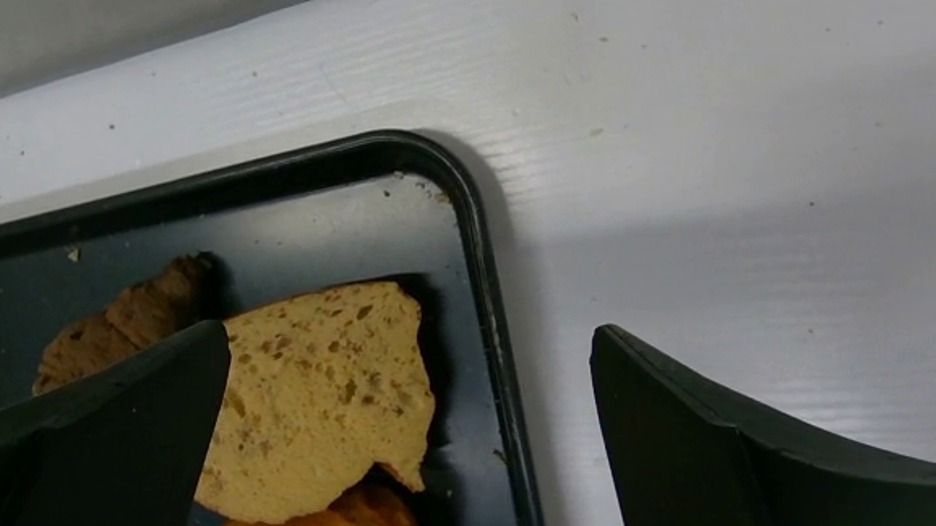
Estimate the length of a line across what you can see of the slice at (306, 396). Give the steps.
Real size ~ 8.5 cm
Opposite edges: (291, 299), (324, 509)
Size in the image = sqrt((324 - 291)**2 + (509 - 299)**2) = 213 px
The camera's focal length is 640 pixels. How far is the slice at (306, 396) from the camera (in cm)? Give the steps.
Distance = focal length * real size / size in the image = 640 * 8.5 / 213 = 25.5 cm
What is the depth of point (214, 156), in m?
0.289
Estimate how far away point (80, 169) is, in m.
0.311
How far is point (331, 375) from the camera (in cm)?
24.9
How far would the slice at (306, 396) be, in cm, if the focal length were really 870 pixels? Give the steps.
Distance = focal length * real size / size in the image = 870 * 8.5 / 213 = 34.7 cm
